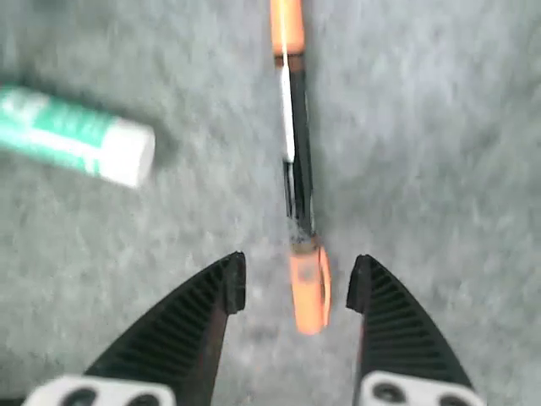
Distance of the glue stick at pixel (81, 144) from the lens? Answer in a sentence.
The glue stick at pixel (81, 144) is at a depth of 12.5cm.
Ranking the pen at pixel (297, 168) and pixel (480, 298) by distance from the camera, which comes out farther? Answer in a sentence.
Measured from the camera, the farther of the pen at pixel (297, 168) and pixel (480, 298) is pixel (480, 298).
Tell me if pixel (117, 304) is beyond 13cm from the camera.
yes
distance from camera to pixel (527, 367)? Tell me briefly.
Along the camera's viewing axis, pixel (527, 367) is 19.1cm out.
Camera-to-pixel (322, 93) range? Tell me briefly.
Measured from the camera, pixel (322, 93) is 13.9cm away.
